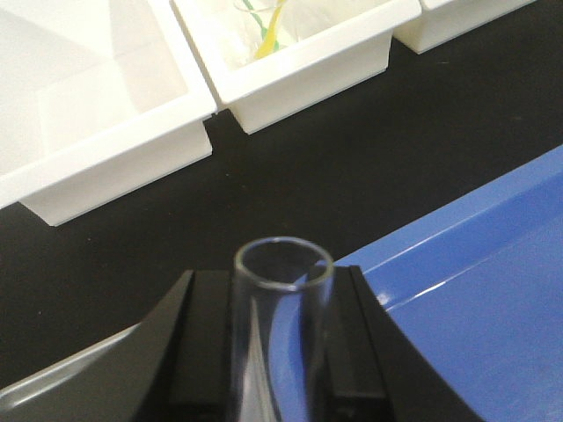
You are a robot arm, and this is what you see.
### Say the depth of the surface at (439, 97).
about 34.1 centimetres

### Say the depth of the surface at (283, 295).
about 8.6 centimetres

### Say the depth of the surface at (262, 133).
about 35.3 centimetres

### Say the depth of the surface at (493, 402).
about 20.3 centimetres

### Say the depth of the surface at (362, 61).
about 34.0 centimetres

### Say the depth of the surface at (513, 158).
about 28.8 centimetres

